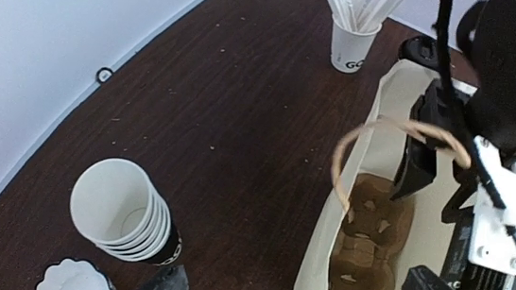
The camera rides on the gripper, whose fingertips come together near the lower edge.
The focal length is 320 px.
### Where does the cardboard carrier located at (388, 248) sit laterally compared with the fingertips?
right 13.1 centimeters

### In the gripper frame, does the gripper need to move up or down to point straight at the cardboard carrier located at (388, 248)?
down

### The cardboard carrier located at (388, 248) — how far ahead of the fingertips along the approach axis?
approximately 23.7 centimeters

